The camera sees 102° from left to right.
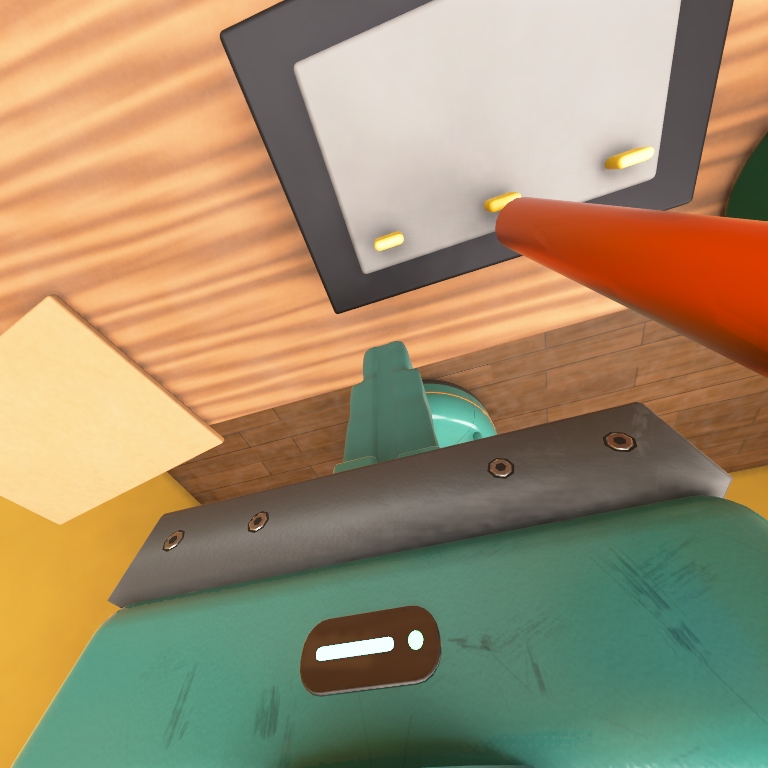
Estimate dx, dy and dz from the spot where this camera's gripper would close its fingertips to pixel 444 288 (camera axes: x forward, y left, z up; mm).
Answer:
(39, -35, 48)

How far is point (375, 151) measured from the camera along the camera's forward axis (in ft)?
0.37

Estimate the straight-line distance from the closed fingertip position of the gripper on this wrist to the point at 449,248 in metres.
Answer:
0.06

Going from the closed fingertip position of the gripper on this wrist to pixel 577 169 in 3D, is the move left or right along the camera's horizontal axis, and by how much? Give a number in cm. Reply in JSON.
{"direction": "right", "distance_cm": 7.1}

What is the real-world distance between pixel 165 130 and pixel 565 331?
1.12m

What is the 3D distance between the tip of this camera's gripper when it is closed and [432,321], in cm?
6.6

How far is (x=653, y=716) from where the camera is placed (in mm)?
29

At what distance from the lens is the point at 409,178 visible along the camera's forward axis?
0.383ft

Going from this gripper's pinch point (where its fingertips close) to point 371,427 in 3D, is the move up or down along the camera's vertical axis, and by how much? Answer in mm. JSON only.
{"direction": "down", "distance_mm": 25}

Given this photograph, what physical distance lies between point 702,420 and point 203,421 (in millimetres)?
1755

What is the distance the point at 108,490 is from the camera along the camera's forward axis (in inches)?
10.98

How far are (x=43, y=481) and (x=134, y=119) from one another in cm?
30.5

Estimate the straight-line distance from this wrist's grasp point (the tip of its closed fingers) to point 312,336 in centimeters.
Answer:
7.8

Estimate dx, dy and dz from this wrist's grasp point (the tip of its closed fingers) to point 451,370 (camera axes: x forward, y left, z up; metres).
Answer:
(0.939, -0.236, 0.037)

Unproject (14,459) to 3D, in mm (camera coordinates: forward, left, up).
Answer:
(255, 306, -62)

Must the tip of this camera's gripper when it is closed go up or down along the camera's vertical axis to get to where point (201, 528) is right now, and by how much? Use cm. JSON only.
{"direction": "down", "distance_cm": 4.3}

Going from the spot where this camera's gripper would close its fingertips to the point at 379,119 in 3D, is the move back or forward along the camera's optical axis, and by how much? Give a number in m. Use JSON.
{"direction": "back", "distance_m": 0.045}

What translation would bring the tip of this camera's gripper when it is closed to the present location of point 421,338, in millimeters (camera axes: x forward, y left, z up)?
(58, -23, 20)

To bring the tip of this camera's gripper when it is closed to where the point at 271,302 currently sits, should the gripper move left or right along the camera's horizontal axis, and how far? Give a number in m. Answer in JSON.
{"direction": "left", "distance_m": 0.073}

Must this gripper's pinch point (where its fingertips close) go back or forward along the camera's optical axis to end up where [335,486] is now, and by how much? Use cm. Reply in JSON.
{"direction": "back", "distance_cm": 8.6}
